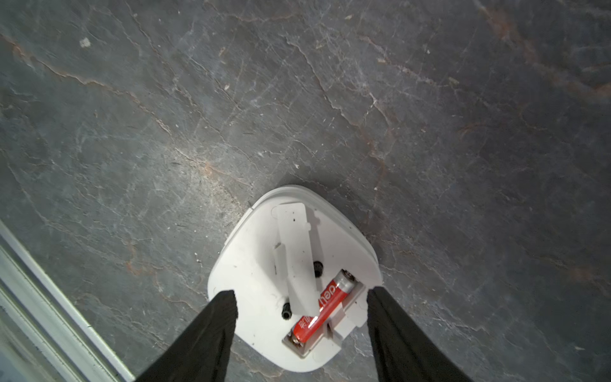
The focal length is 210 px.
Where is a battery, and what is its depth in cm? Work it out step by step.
Location: (342, 284)
Endpoints: (292, 341), (351, 274)
Span in pixels = sqrt((351 - 292)**2 + (341 - 274)**2) = 89 px
Physical span ~ 5.5 cm
Depth = focal length * physical span / span in pixels = 210 * 5.5 / 89 = 13.0 cm
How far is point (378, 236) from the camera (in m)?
0.157
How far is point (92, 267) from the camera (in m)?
0.177
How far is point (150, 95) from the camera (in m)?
0.154
